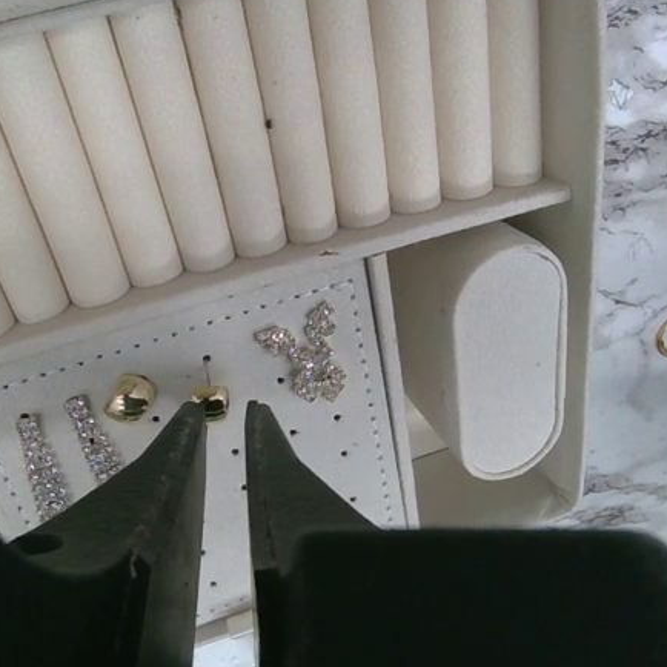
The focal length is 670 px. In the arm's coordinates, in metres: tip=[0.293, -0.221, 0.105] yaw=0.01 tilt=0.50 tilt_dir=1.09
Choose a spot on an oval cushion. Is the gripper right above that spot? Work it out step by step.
Oval cushion: at (492, 348)
Where the gripper would land: (213, 382)
Error right in the image ~ 0.069 m
Error up in the image ~ 0.006 m
Image right, in the arm's axes = (cos(yaw), sin(yaw)) = (cos(0.01), sin(0.01)) = (1.000, 0.010)
Image up, in the arm's axes = (-sin(yaw), cos(yaw)) = (-0.010, 1.000)
Move = error right * image right + error up * image up = 0.069 * (1.000, 0.010) + 0.006 * (-0.010, 1.000) = (0.069, 0.007) m
Goal = tip + move = (0.293, -0.221) + (0.069, 0.007) = (0.362, -0.214) m
Distance to move = sqrt(0.069**2 + 0.007**2) = 0.069 m
Lined up (within 0.02 m)? 0.069 >= 0.02, so no
